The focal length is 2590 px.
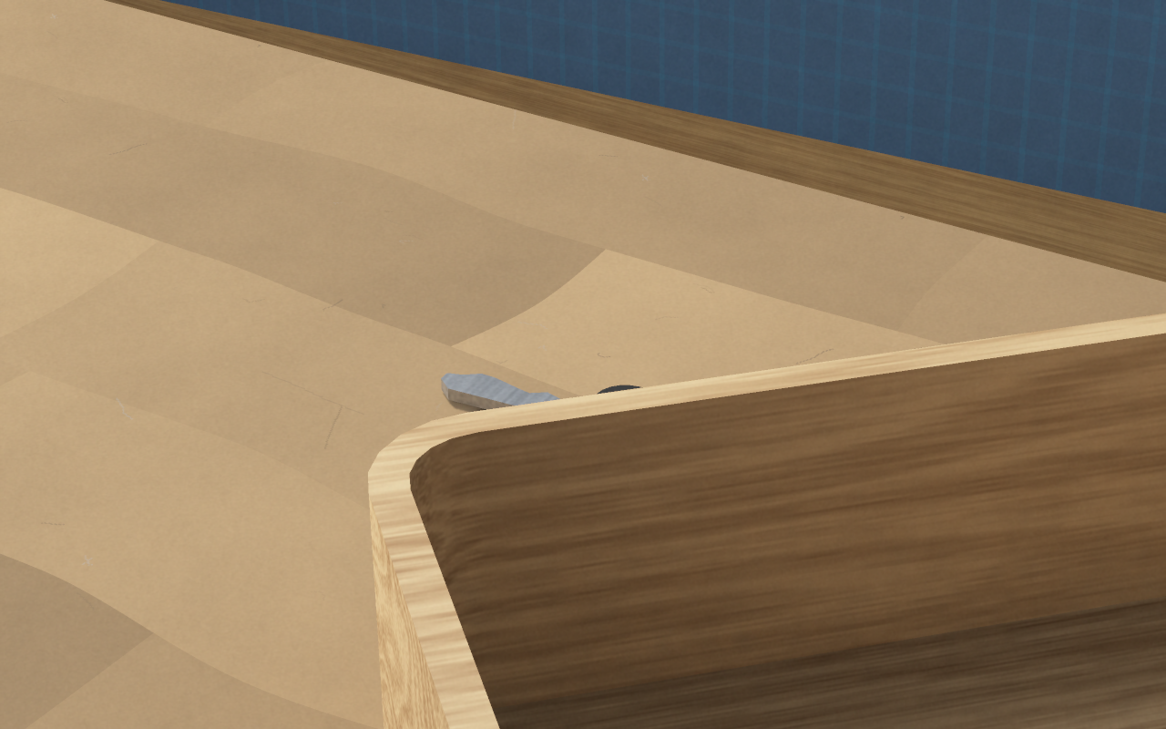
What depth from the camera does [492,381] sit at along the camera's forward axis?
18.72 inches

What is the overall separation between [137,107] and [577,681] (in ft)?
0.81

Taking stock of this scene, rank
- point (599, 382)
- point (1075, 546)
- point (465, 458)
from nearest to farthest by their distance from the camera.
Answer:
point (465, 458)
point (1075, 546)
point (599, 382)

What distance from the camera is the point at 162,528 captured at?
43.9 centimetres

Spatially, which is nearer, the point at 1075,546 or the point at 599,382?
the point at 1075,546

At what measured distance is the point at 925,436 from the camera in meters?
0.39

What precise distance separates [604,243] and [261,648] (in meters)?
0.15

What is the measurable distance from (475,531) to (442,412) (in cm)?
10.0

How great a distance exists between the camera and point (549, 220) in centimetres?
53.9

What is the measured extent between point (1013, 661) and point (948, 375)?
0.160 ft

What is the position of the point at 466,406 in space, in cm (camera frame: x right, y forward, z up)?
(-2.1, 47.3, -0.8)

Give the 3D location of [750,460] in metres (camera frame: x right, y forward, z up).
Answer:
(0.025, 0.380, -0.014)

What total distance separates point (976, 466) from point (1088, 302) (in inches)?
4.85

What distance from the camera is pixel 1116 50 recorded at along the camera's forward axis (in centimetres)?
259.9

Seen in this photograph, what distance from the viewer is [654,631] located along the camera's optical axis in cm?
39.1

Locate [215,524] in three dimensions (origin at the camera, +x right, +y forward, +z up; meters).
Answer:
(-0.062, 0.440, -0.027)

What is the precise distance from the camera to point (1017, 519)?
398 millimetres

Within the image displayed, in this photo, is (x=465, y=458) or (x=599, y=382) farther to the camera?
(x=599, y=382)

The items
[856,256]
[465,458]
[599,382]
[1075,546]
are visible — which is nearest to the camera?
[465,458]

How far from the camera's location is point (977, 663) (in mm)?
398

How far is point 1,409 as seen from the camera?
0.47 meters

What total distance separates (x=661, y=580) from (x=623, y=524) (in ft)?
0.04
